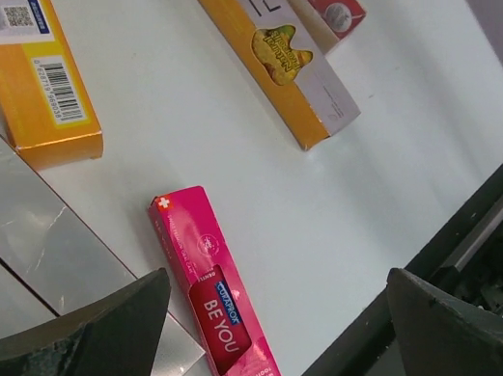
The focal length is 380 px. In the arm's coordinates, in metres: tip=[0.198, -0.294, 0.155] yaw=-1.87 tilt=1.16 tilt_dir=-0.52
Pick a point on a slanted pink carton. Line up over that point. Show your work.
Slanted pink carton: at (242, 364)
Where the gripper would land: (196, 296)
Gap right in the picture: about 0.032 m
Gap up in the picture: about -0.046 m
Picture right, in the arm's axes = (cos(yaw), sin(yaw)) = (cos(-1.87), sin(-1.87)) = (-0.295, -0.956)
Picture up, in the arm's axes = (-sin(yaw), cos(yaw)) = (0.956, -0.295)
Move = gap right * picture right + gap up * picture up = 0.032 * (-0.295, -0.956) + (-0.046) * (0.956, -0.295) = (-0.053, -0.017) m
New position = tip + move = (0.198, -0.294) + (-0.053, -0.017) = (0.145, -0.311) m
Length of the move = sqrt((-0.053)^2 + (-0.017)^2) = 0.056 m
Lined up before moving (within 0.02 m)? 0.056 >= 0.02, so no
